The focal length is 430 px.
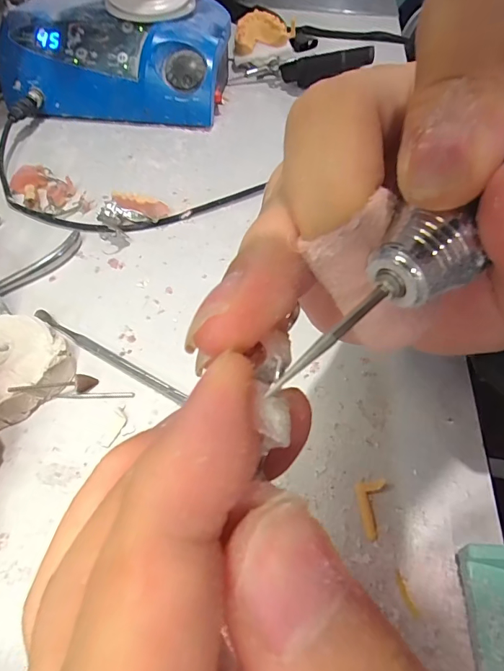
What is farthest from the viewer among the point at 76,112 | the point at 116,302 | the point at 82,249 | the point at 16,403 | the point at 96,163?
the point at 76,112

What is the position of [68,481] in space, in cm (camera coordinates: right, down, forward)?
(-9.1, 7.1, 21.8)

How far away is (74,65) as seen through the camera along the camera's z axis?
42.9 centimetres

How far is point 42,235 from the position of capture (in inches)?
13.40

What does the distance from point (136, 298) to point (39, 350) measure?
0.233 feet

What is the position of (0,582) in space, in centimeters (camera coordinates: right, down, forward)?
(-10.8, 10.5, 19.3)

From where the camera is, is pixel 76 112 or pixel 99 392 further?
pixel 76 112

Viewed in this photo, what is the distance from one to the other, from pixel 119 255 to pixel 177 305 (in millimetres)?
71

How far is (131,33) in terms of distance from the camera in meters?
0.428

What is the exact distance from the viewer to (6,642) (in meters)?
0.179

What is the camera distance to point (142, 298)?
295 millimetres

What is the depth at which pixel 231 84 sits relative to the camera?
52.1cm

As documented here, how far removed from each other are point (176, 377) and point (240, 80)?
44.4 cm

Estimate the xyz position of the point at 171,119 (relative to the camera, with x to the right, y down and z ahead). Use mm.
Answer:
(-86, -231, 443)

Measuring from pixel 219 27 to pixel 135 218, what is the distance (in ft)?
0.933

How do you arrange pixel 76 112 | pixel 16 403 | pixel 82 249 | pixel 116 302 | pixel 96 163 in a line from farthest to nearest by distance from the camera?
1. pixel 76 112
2. pixel 96 163
3. pixel 82 249
4. pixel 116 302
5. pixel 16 403

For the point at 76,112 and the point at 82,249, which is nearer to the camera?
the point at 82,249

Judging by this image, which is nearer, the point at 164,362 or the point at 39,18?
the point at 164,362

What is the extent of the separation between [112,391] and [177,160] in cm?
26.0

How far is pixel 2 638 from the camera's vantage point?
0.592 feet

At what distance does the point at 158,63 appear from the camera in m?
0.422

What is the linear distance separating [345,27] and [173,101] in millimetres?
471

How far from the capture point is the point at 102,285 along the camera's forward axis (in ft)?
0.995
